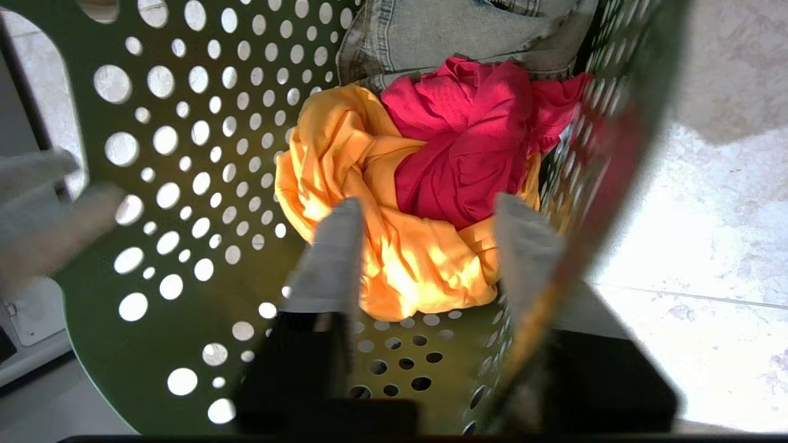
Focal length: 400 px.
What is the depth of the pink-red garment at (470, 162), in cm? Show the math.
Real size ≈ 12.9 cm
Opposite edges: (459, 228), (488, 64)
Size in pixels = √((488 - 459)² + (228 - 64)²) = 167 px
Distance = focal length × real size / size in pixels = 400 × 12.9 / 167 = 30.9 cm
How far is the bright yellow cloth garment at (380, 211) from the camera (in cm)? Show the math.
Real size ≈ 20.4 cm
Opposite edges: (298, 119), (466, 307)
Size in pixels = √((466 - 298)² + (307 - 119)²) = 252 px
Distance = focal length × real size / size in pixels = 400 × 20.4 / 252 = 32.4 cm
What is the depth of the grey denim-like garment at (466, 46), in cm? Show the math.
Real size ≈ 20.3 cm
Opposite edges: (340, 46), (578, 46)
Size in pixels = 578 - 340 = 238 px
Distance = focal length × real size / size in pixels = 400 × 20.3 / 238 = 34.1 cm
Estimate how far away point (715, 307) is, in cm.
38.4
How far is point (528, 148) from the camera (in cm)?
30.2
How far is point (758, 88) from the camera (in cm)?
32.3
